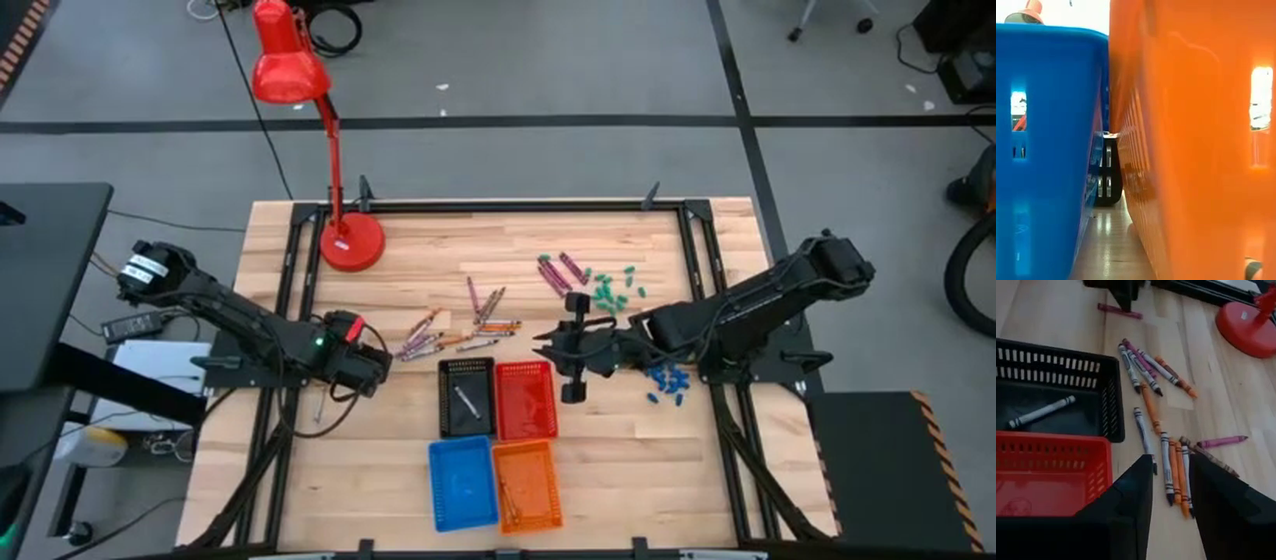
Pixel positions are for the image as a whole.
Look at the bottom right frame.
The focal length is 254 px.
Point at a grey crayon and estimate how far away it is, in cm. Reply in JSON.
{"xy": [1041, 412], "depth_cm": 27.8}
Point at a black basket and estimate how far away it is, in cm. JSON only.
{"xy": [1036, 393], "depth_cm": 29.7}
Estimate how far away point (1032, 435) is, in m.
0.210
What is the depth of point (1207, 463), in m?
0.095
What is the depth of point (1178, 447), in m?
0.318
